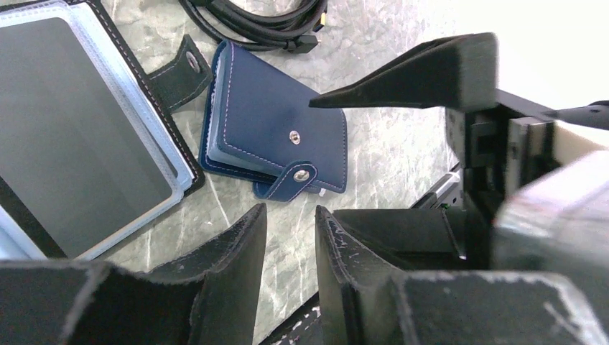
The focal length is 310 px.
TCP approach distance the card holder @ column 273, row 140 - 5 cm
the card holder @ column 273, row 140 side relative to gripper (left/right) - left
